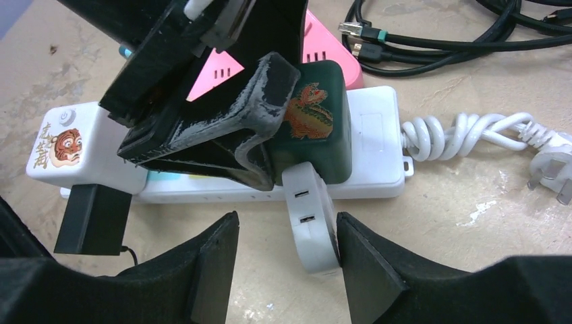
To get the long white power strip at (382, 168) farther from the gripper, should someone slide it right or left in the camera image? right
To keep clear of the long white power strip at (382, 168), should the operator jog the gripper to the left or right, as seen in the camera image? left
